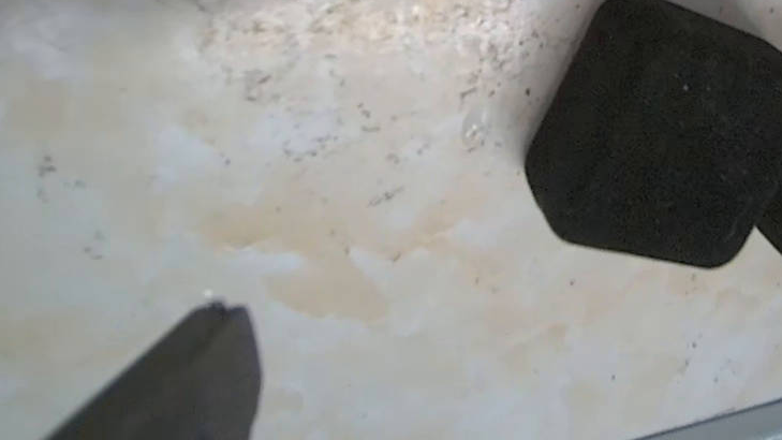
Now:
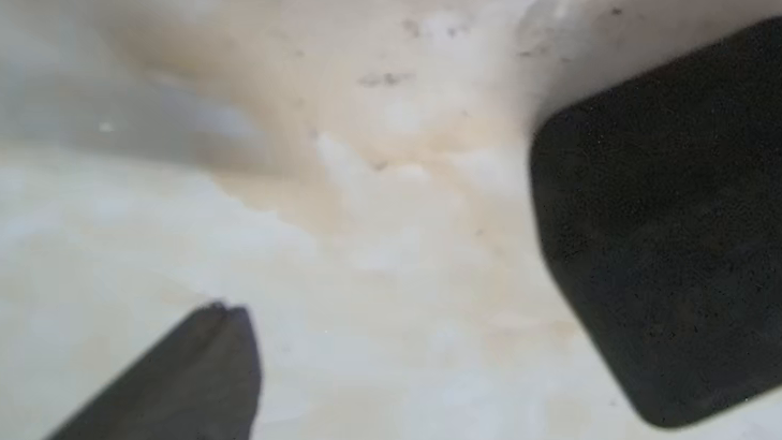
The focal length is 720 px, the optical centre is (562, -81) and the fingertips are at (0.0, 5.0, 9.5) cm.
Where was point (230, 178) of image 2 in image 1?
[296, 301]
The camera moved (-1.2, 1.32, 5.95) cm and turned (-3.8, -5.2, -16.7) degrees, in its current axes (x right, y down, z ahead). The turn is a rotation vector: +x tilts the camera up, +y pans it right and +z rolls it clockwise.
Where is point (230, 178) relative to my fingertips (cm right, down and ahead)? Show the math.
Match in image 1: (296, 301)
Lens distortion: small, but non-square pixels can throw off triangulation
Depth by eye ≈ 11.1 cm
Right of the camera ≈ -5.1 cm
Down from the camera ≈ 3.7 cm
From the fingertips = (right, down, depth) - fingertips = (-5.1, 3.7, 11.1) - (0.0, 5.0, 9.5) = (-5.1, -1.3, 1.6) cm
Between the fingers? no
